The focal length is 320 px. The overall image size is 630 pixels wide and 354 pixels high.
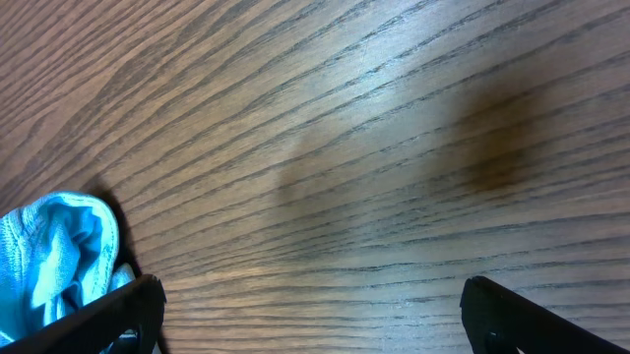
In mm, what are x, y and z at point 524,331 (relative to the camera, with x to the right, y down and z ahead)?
(46, 34, 68)

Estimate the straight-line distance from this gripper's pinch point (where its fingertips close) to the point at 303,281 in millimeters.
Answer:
68

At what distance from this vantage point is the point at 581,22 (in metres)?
0.097

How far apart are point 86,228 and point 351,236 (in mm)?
160

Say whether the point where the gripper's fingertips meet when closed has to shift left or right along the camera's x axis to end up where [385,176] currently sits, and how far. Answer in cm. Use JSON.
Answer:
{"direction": "right", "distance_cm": 3.0}

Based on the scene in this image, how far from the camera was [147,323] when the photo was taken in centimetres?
8.6

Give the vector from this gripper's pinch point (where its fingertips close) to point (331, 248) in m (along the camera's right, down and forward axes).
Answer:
(0.009, -0.001, 0.055)

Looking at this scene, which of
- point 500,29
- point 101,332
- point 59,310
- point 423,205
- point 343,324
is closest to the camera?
point 101,332

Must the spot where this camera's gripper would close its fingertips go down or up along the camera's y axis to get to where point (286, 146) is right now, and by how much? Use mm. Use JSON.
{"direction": "up", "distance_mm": 48}

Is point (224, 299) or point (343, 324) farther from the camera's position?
point (224, 299)

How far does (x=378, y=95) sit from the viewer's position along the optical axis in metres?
0.123

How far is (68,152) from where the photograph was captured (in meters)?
0.193

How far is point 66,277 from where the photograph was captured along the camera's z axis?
185 mm

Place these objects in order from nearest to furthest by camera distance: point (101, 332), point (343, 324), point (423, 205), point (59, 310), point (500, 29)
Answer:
point (101, 332) → point (500, 29) → point (423, 205) → point (343, 324) → point (59, 310)

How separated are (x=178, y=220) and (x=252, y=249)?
0.047 m

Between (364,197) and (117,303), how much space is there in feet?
0.311

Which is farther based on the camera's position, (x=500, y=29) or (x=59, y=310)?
(x=59, y=310)

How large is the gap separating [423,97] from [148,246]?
6.86 inches

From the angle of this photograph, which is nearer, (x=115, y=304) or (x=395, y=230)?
(x=115, y=304)

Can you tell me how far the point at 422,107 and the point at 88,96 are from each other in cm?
17.5

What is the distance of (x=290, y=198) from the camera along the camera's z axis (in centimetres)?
14.9

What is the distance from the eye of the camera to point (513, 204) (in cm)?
11.8

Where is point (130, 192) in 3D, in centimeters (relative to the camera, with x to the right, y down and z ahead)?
(-10.5, 1.0, 18.4)

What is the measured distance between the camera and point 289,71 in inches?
5.21

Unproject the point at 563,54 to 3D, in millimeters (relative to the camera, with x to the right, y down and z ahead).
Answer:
(80, -39, 100)

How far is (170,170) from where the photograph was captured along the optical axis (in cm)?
16.9

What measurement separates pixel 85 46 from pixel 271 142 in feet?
0.377
